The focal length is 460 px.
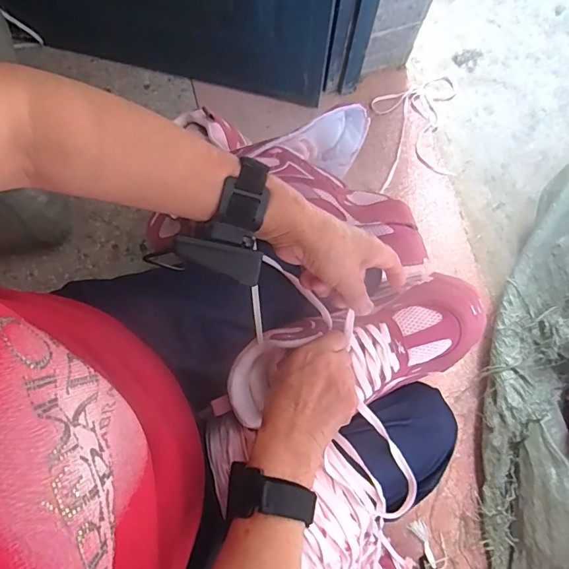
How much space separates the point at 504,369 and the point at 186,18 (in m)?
0.890

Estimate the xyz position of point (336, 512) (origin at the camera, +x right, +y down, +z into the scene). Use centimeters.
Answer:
(4.8, 21.1, 42.4)

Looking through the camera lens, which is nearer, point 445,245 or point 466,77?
point 445,245

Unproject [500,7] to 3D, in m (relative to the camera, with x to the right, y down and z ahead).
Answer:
(0.589, -0.757, 1.251)

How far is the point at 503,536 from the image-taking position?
835 mm

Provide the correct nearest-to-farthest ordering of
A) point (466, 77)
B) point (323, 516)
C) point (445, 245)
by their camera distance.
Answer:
1. point (323, 516)
2. point (445, 245)
3. point (466, 77)

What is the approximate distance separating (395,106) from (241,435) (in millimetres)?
873

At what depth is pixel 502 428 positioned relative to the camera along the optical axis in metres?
0.831

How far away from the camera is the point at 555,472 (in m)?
0.792

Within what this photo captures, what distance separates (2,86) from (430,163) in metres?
0.931

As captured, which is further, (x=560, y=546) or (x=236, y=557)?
(x=560, y=546)

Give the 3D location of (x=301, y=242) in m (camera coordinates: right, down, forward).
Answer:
(0.013, -0.032, 0.352)

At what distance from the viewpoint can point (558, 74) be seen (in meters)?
1.225

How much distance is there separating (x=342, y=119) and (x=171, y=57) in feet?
1.744

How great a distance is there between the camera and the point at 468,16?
1.212 metres

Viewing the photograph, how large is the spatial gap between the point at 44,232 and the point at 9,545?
82.5cm

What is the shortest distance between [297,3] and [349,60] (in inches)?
7.65

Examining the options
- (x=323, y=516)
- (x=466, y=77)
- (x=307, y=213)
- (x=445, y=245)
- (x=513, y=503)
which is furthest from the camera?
(x=466, y=77)

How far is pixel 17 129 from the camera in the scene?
0.876 ft

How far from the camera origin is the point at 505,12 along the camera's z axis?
4.107 ft

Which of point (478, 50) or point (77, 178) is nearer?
point (77, 178)

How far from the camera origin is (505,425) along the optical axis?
0.829 metres

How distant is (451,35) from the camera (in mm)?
1174
